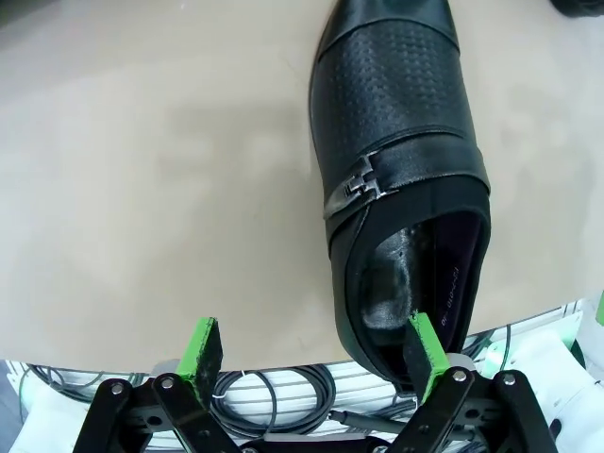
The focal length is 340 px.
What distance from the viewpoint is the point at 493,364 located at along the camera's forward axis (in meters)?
0.468

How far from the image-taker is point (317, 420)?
1.490 ft

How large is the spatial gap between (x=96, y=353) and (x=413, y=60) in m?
0.322

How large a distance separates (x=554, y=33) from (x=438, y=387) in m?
0.304

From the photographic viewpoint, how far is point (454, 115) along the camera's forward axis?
15.0 centimetres

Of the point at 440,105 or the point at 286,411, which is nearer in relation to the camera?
the point at 440,105

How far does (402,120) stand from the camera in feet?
0.493

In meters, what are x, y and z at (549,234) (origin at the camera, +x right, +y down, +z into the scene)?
(0.227, 0.004, 0.253)

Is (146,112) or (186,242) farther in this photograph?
(186,242)

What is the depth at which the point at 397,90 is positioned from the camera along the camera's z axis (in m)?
0.154

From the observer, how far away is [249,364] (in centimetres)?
26.2

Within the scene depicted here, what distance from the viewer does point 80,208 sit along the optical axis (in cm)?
21.3

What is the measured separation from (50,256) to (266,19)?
0.784 feet

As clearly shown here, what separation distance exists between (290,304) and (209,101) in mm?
153

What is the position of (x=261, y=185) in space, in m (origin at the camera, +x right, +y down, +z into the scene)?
(-0.026, -0.029, 0.221)

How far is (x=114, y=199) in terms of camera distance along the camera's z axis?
0.214m

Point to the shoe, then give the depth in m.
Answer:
[396, 170], 0.145 m

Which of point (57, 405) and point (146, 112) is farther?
point (57, 405)
